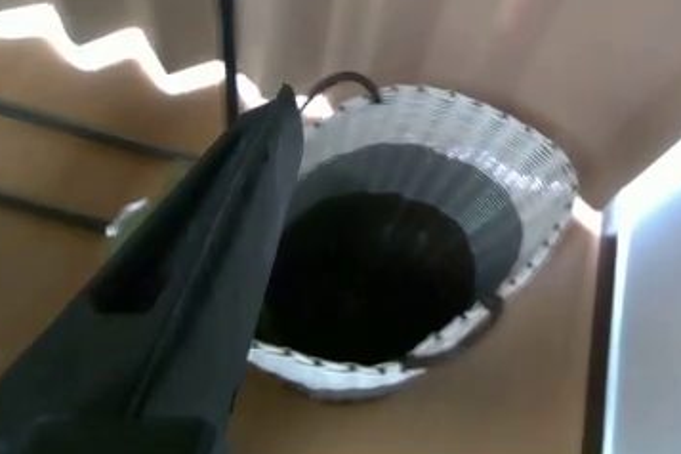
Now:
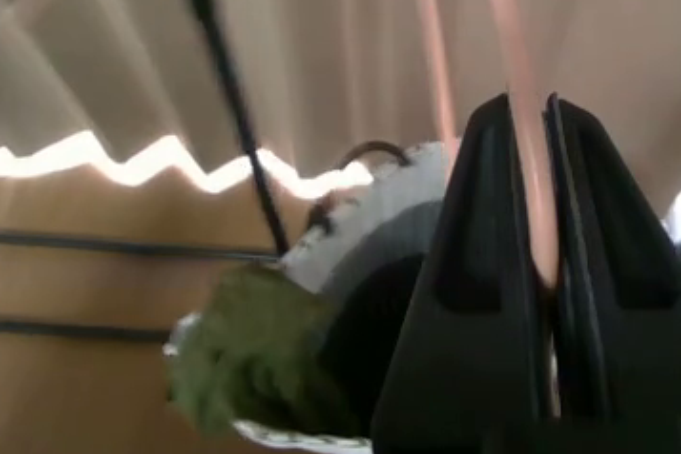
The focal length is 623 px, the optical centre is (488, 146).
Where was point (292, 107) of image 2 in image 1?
[270, 25]
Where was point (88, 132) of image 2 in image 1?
[49, 5]
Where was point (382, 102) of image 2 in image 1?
[361, 39]
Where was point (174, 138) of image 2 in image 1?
[140, 31]
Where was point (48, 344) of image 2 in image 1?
out of view
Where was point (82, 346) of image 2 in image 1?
[9, 218]
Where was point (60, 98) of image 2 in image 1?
out of view
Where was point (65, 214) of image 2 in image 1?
[13, 83]
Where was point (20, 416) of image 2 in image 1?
out of view
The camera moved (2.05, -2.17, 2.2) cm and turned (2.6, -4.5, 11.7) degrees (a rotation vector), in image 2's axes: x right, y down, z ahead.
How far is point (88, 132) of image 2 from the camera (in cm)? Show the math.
In image 1: (49, 5)
Lens distortion: too large to triangulate
Depth by eye ≈ 116.2 cm
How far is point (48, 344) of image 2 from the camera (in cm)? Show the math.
In image 1: out of view, so can't triangulate
Depth by eye ≈ 99.1 cm
